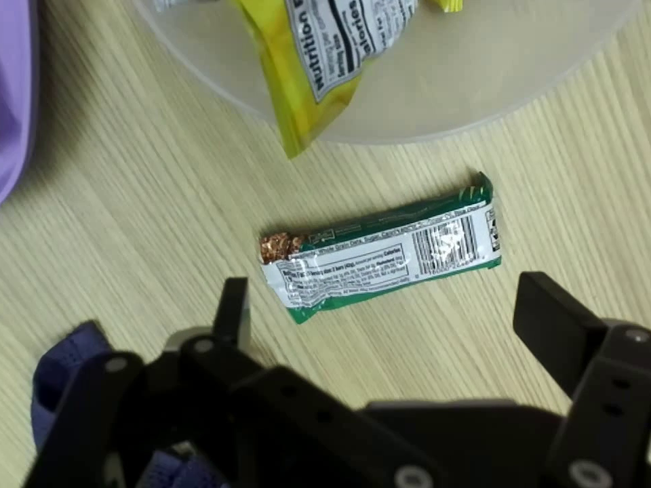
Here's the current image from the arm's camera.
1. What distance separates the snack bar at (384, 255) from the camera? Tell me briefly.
Somewhere near 262 mm.
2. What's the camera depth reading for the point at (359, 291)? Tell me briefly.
Somewhere near 271 mm.
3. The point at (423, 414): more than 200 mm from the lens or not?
no
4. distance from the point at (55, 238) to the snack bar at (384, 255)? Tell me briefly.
Straight line: 184 mm.
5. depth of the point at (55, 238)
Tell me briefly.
Somewhere near 270 mm.
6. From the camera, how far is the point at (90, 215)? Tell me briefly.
268 mm or so.
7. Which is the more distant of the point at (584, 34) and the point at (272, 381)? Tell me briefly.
The more distant is the point at (584, 34).
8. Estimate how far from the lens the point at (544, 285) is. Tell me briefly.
Looks like 148 mm.
